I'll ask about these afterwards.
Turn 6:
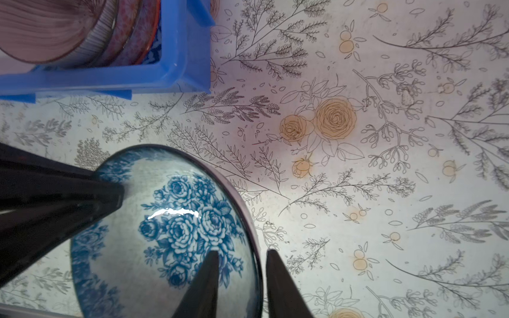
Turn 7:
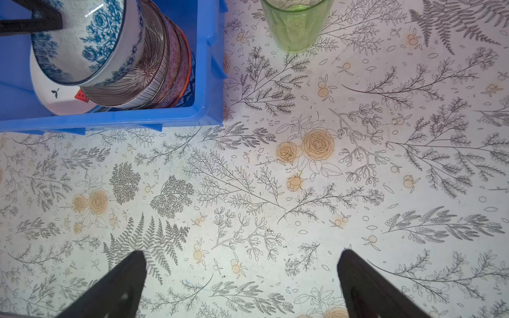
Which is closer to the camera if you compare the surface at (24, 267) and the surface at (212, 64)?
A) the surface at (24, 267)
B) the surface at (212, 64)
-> B
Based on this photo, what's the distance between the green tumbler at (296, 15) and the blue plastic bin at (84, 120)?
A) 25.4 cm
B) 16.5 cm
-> A
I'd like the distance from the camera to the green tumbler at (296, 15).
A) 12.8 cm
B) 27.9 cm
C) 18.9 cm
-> C
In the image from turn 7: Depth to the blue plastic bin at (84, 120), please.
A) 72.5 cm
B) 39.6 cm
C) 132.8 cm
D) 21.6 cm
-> D
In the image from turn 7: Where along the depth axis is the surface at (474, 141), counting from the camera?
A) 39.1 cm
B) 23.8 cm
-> B
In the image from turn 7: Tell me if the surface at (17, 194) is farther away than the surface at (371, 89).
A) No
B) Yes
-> B
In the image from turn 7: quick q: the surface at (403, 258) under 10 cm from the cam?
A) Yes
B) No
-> B
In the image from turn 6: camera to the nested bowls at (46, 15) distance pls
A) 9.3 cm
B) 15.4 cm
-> B
